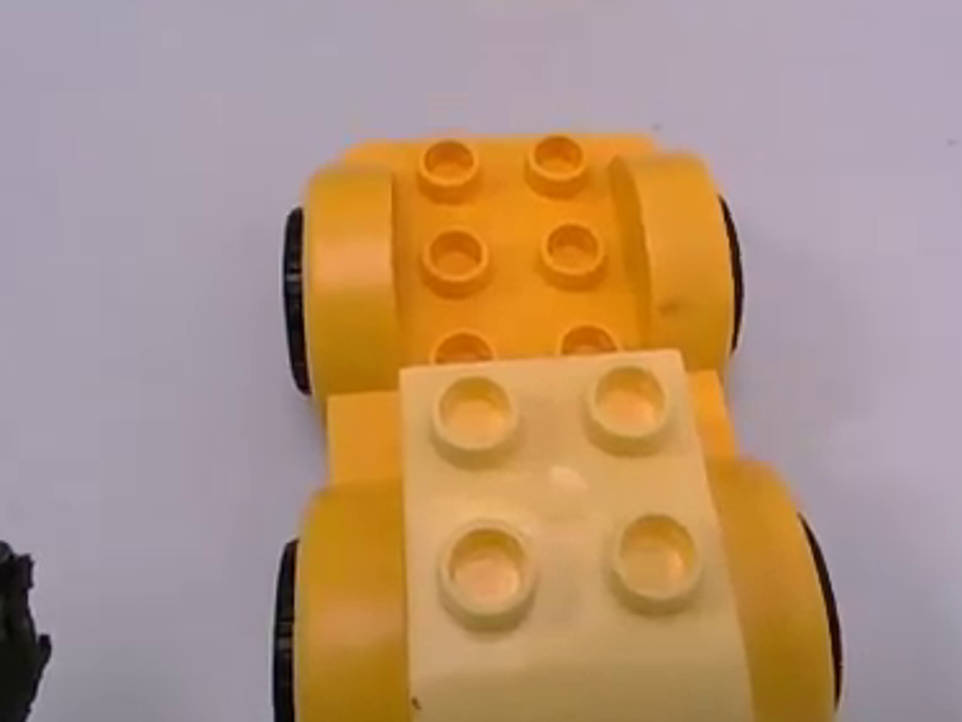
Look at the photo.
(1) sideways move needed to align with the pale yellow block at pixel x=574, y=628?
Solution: 0.005 metres to the right
